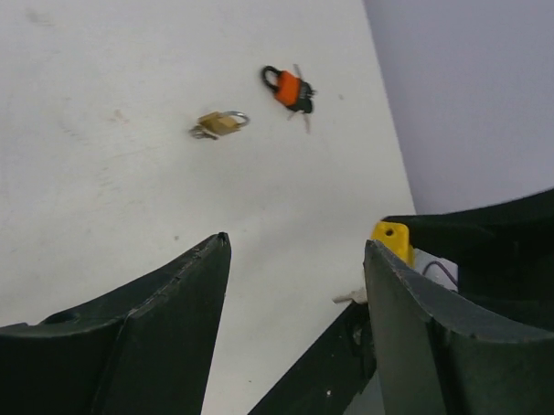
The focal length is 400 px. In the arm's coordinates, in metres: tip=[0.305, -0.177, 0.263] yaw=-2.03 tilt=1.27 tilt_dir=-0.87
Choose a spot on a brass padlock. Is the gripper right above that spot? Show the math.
Brass padlock: at (218, 124)
Where the gripper would land: (43, 257)
Offset right in the image: about 0.146 m
Offset up in the image: about 0.149 m
Image right, in the arm's axes = (cos(yaw), sin(yaw)) = (cos(-2.03), sin(-2.03)) = (-0.443, -0.896)
Image up, in the arm's axes = (-sin(yaw), cos(yaw)) = (0.896, -0.443)
Move = offset right * image right + offset up * image up = 0.146 * (-0.443, -0.896) + 0.149 * (0.896, -0.443) = (0.069, -0.197) m
Goal = tip + move = (0.305, -0.177) + (0.069, -0.197) = (0.374, -0.374) m
Length of the move = sqrt(0.069^2 + (-0.197)^2) = 0.209 m
Lined up (within 0.02 m)? 0.209 >= 0.02, so no
